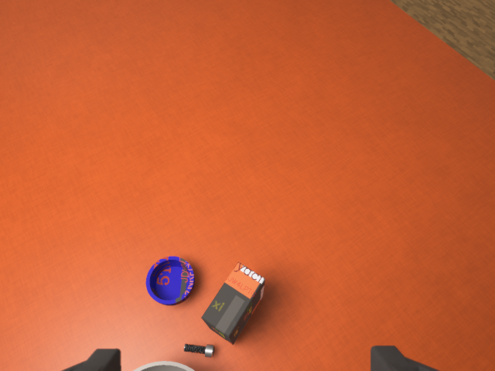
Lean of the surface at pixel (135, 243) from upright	90 degrees
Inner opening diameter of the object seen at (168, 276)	43 mm
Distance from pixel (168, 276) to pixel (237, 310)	121 mm
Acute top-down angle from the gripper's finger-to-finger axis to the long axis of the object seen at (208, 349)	8 degrees
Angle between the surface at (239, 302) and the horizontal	0 degrees
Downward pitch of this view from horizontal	62 degrees
